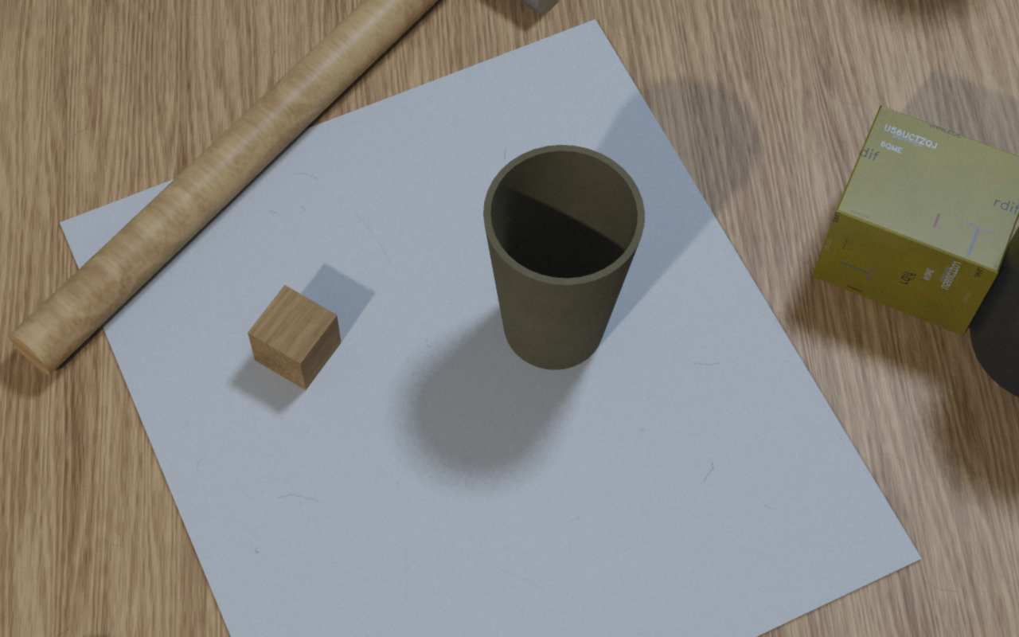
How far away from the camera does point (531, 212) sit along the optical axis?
0.76 metres

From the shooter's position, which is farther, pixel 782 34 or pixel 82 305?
pixel 782 34

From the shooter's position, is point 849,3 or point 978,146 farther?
point 849,3

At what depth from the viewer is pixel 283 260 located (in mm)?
814

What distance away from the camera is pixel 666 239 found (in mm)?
823

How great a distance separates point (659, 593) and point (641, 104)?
24.9cm

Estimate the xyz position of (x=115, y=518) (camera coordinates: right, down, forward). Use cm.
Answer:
(-17.1, 8.7, 75.7)

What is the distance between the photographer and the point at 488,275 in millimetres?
812

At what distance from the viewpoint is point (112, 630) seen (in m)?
0.73

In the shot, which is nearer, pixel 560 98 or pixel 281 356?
pixel 281 356

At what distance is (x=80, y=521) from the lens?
2.480ft

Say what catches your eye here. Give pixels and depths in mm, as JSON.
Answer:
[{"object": "box", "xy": [923, 220], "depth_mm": 760}, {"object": "cup", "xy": [560, 237], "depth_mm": 777}]

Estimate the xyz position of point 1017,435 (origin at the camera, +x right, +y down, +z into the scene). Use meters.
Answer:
(0.227, 0.052, 0.783)

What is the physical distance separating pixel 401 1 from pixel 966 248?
0.30m

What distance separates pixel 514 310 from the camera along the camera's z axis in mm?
744

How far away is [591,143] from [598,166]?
12.1cm

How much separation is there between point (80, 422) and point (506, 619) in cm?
21.0

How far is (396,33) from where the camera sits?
2.814 feet
